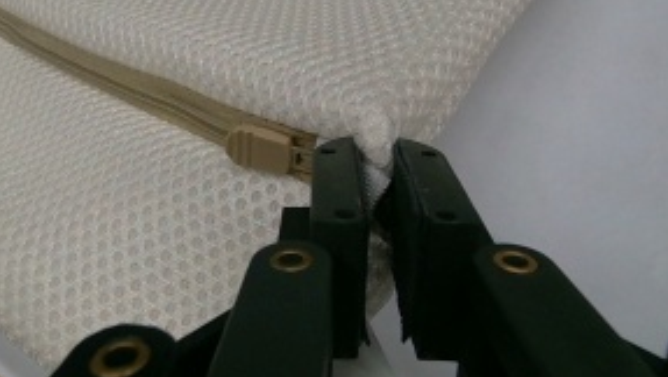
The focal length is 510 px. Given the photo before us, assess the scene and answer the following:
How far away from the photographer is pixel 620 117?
0.154 metres

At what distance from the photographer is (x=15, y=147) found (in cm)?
15.1

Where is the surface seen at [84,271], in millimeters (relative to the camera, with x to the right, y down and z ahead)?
(-52, 17, 106)

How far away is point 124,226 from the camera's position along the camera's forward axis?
0.365ft

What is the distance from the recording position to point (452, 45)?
0.400ft

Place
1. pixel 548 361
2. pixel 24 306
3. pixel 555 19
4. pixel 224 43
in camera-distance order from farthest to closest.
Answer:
pixel 555 19 → pixel 224 43 → pixel 24 306 → pixel 548 361

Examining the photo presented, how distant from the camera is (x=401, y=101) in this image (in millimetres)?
104

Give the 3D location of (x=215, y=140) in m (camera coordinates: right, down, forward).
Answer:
(-0.029, -0.012, 0.122)

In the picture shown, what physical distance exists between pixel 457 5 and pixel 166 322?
10.8 centimetres

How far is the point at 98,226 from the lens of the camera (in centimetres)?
11.4

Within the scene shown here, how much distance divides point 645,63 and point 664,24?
0.84 inches

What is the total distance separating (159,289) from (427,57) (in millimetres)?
77

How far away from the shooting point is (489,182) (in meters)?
0.145

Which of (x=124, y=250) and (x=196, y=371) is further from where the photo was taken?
(x=124, y=250)

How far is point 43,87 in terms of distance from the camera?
0.545ft

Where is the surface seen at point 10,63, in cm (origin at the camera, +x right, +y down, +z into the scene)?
(-11.5, -4.4, 17.5)

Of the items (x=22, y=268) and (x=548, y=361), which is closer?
(x=548, y=361)

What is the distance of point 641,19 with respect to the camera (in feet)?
0.565

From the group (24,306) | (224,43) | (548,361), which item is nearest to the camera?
(548,361)

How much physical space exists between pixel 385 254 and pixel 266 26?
3.17 inches

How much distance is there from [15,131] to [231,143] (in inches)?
3.60

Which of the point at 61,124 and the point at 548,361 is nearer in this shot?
the point at 548,361

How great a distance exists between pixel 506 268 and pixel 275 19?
0.356 ft
